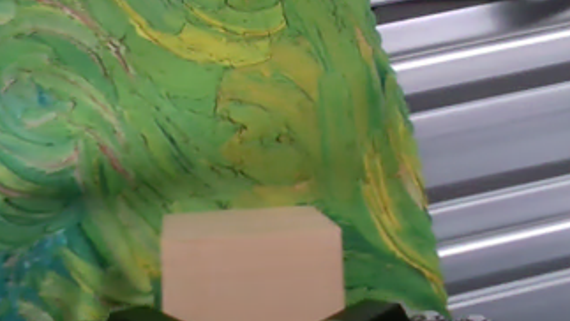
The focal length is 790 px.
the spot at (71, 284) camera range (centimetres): 31
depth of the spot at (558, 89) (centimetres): 34
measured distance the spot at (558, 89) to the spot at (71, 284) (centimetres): 21
